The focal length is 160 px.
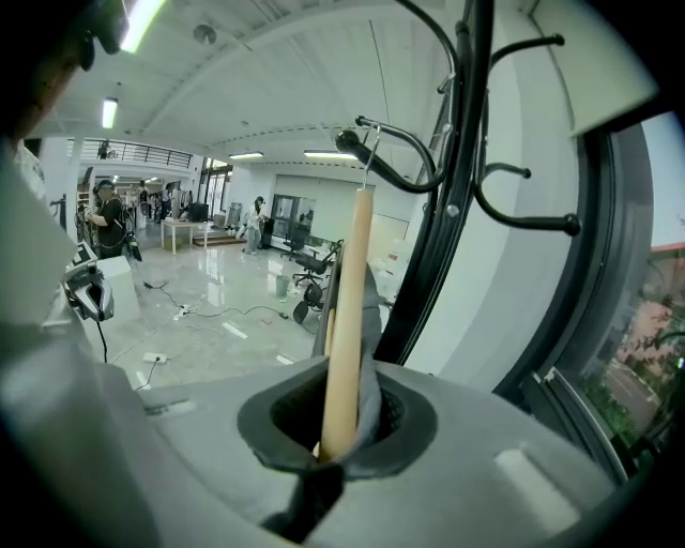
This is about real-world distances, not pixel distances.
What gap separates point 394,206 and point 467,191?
3.99 meters

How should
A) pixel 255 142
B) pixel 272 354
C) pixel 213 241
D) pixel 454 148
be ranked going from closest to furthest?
1. pixel 454 148
2. pixel 272 354
3. pixel 255 142
4. pixel 213 241

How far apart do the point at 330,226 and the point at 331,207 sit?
521mm

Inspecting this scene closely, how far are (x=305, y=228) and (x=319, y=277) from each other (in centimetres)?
189.2

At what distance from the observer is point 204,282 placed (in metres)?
2.14

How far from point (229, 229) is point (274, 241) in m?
1.74

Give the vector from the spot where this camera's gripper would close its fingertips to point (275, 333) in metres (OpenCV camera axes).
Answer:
(-0.755, 0.622, 1.568)

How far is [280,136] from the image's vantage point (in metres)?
2.53

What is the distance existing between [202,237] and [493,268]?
18.815 ft

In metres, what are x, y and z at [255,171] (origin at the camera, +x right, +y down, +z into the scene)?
(-2.864, -3.298, 4.356)

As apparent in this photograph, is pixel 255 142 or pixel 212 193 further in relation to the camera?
pixel 212 193

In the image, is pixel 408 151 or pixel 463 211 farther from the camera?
pixel 408 151

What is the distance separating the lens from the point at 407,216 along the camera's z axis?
3.58 meters

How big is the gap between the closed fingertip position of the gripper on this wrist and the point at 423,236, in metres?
0.15

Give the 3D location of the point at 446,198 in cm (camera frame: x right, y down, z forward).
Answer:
(10.4, -7.5, 13.8)

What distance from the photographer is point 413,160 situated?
2.62 metres

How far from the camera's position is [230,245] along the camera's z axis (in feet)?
13.98

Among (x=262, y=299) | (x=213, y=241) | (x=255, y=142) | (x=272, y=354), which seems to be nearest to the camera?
(x=272, y=354)

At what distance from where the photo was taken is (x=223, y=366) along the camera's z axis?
1071mm

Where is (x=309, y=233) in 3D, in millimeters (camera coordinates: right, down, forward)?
(-941, -1101, 4381)

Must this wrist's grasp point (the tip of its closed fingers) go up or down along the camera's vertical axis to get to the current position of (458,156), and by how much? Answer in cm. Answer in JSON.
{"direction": "up", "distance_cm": 17.1}

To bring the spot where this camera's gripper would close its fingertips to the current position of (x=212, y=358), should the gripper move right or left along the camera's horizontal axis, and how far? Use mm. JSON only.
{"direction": "left", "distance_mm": 1150}

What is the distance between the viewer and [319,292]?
1.92 meters

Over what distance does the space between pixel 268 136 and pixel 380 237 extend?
3356mm

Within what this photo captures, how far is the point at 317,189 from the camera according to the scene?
4125 millimetres

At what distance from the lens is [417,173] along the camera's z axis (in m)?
2.85

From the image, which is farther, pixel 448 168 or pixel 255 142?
pixel 255 142
